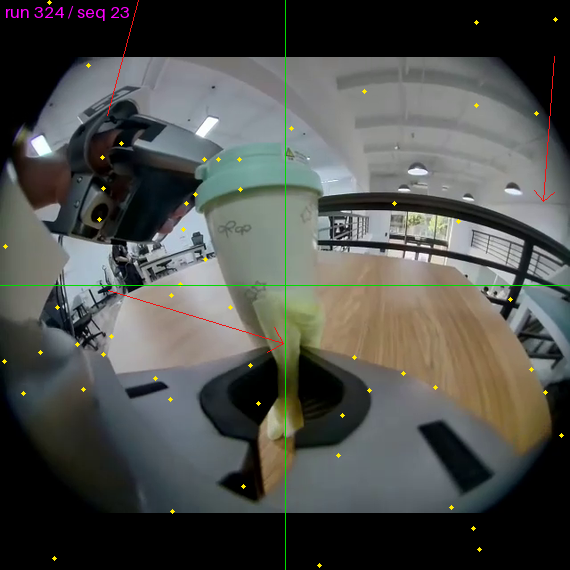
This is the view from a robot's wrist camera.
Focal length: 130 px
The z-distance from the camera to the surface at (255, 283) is 8.7 centimetres.
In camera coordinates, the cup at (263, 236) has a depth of 7.8 centimetres.
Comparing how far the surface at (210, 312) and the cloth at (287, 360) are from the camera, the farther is the surface at (210, 312).
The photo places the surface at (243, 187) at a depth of 6.6 centimetres.
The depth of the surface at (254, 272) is 8.5 centimetres.
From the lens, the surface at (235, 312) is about 24.2 centimetres away.
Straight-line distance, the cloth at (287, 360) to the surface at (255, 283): 5.6 centimetres.
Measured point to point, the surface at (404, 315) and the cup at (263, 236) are 23.8 centimetres apart.
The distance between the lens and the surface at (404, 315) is 17.4 centimetres.
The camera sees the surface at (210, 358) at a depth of 14.9 centimetres.
